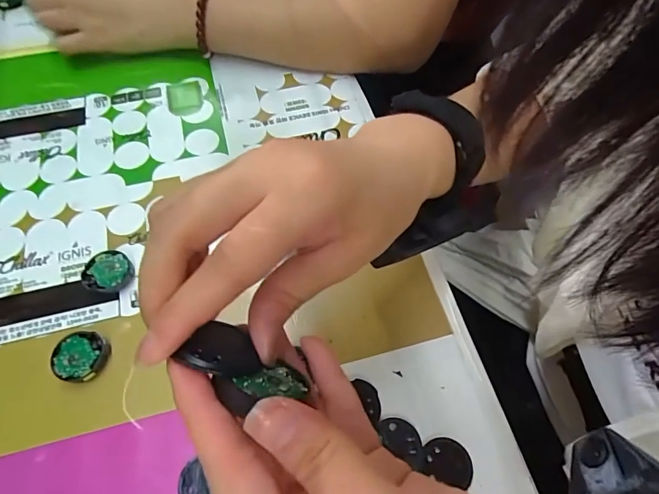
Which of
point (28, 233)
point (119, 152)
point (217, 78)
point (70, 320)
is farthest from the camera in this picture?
point (217, 78)

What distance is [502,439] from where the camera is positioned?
249 millimetres

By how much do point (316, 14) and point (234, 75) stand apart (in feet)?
0.291

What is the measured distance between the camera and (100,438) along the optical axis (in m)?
0.252

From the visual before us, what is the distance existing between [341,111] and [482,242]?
170mm

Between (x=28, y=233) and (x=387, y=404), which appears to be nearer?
(x=387, y=404)

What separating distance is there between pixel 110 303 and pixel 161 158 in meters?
0.124

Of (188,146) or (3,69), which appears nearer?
(188,146)

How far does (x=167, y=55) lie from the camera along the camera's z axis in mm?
396

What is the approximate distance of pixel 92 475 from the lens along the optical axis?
9.59 inches

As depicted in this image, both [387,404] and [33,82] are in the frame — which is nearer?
[387,404]

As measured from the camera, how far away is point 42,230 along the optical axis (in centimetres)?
31.5

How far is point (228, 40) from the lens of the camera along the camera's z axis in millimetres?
379

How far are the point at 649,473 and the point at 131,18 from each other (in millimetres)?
448

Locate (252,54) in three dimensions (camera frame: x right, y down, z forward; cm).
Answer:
(-6.9, -17.3, 38.8)

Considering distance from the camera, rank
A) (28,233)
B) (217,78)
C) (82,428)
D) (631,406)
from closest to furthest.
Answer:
1. (631,406)
2. (82,428)
3. (28,233)
4. (217,78)

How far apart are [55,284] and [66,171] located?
0.322 ft

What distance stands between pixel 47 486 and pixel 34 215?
0.616 ft

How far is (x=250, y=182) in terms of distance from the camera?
0.138m

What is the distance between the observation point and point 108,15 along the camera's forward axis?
371 millimetres

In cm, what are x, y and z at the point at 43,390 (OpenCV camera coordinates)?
(-17.1, 8.6, 25.8)

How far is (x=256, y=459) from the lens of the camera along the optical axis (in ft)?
0.400

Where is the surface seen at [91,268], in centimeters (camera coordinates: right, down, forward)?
(-16.1, 1.4, 29.2)
